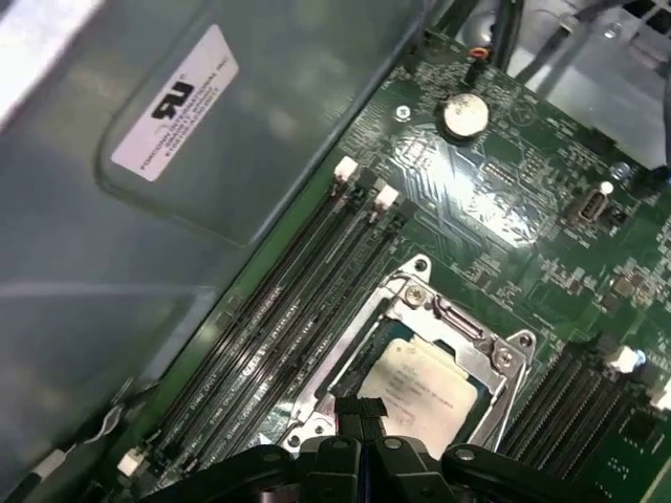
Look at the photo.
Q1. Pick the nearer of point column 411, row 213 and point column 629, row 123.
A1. point column 411, row 213

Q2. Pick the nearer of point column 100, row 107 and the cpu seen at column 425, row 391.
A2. point column 100, row 107

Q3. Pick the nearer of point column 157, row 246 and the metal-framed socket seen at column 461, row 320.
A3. point column 157, row 246

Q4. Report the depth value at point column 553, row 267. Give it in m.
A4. 0.184 meters

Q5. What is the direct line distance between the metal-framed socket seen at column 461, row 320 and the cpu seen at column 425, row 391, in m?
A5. 0.034 meters

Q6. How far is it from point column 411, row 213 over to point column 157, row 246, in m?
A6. 0.101 meters

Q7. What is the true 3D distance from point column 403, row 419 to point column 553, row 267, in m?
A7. 0.094 meters

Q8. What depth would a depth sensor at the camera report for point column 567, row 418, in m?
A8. 0.176 meters

